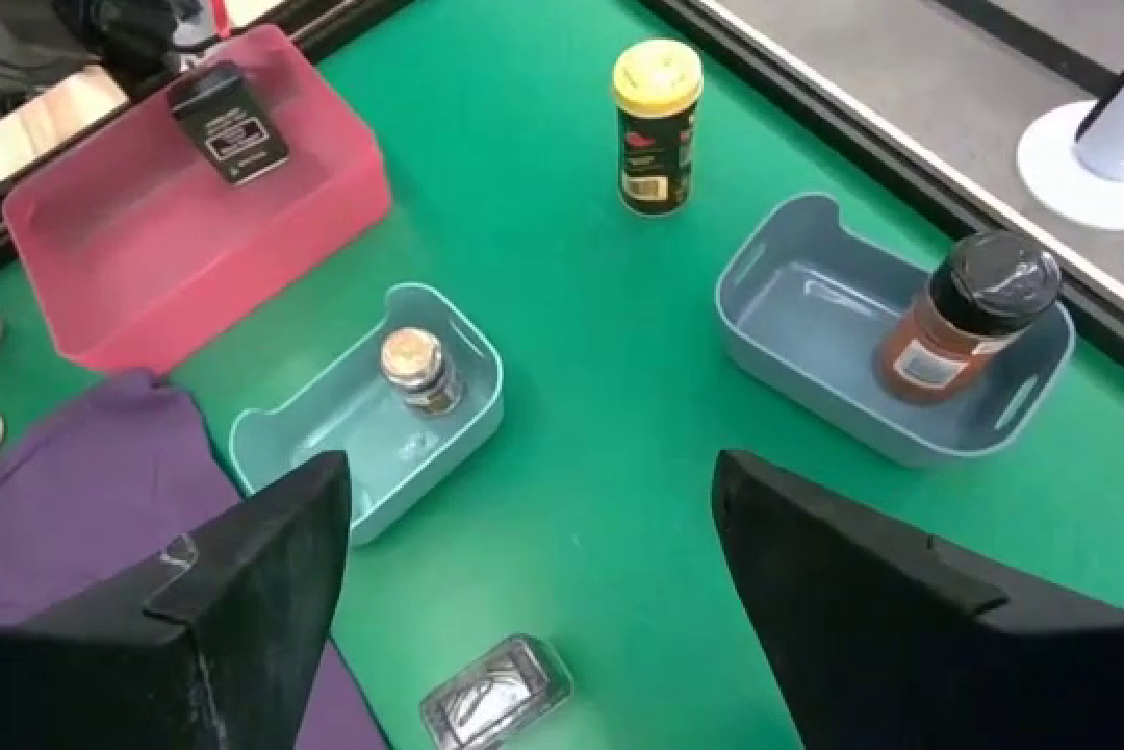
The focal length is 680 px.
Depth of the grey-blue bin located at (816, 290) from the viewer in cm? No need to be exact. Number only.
42
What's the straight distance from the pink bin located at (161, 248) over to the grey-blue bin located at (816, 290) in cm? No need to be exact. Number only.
49
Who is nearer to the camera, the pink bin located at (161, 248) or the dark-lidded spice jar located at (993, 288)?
dark-lidded spice jar
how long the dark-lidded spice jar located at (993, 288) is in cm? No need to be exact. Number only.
10
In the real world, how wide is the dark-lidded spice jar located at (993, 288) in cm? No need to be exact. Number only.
5
